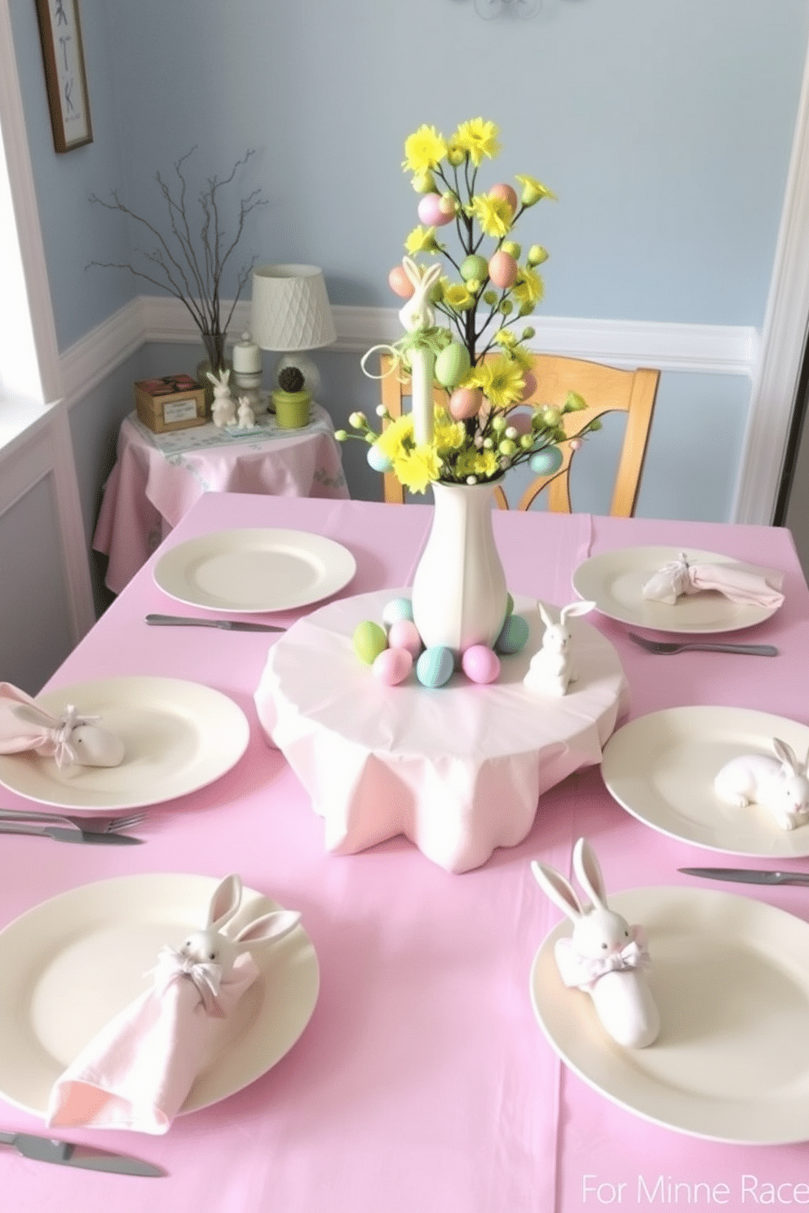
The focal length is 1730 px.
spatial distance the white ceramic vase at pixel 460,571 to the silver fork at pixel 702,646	0.4 meters
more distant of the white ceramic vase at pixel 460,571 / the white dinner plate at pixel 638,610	the white dinner plate
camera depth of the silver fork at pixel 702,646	2.1 meters
